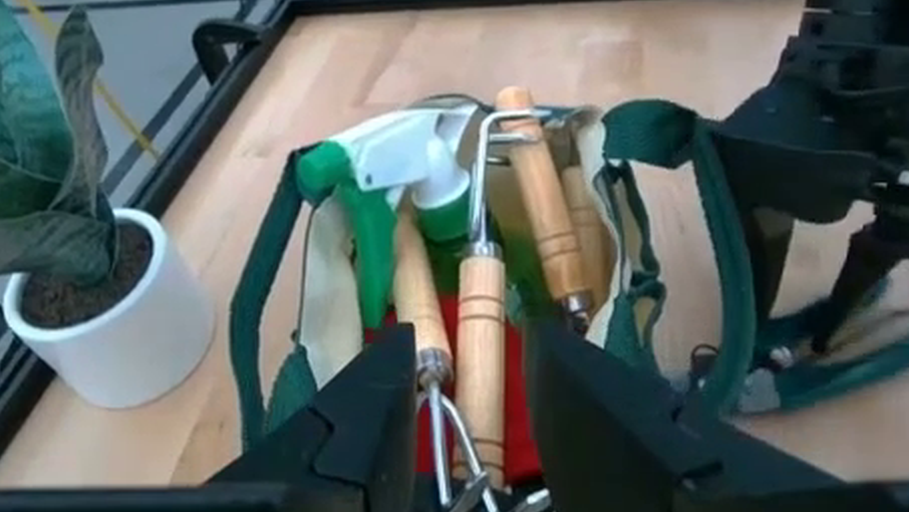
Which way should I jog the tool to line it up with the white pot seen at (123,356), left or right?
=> For the white pot seen at (123,356), it's left.
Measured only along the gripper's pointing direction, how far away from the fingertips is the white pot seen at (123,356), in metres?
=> The white pot seen at (123,356): 0.208 m.
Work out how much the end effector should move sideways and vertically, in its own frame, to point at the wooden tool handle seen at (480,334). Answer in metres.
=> You'd move 0.016 m to the right and 0.052 m down.
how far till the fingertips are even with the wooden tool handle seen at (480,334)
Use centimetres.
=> Still 9.6 cm.
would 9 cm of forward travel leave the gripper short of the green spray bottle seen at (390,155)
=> yes
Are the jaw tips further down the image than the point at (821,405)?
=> No.
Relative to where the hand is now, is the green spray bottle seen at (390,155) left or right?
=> From what I can see, left.
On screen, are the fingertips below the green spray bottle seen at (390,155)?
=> Yes.
